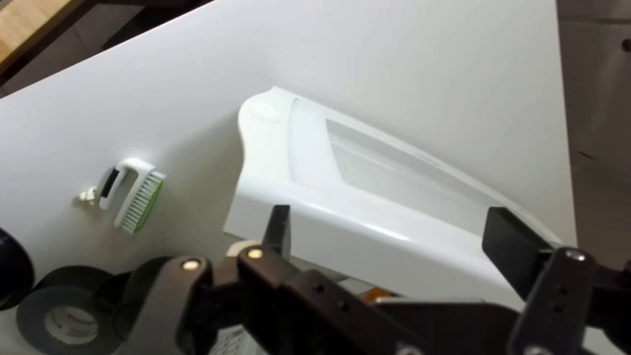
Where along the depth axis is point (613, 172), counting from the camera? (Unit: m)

Roughly 1.109 meters

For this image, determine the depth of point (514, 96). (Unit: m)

Roughly 0.485 meters

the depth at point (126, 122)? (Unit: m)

Roughly 0.472 meters

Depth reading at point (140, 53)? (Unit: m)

Roughly 0.437 meters

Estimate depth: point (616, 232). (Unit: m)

Roughly 1.227 meters

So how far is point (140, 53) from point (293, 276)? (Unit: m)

Roughly 0.437 meters

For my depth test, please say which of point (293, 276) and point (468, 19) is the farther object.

Point (468, 19)

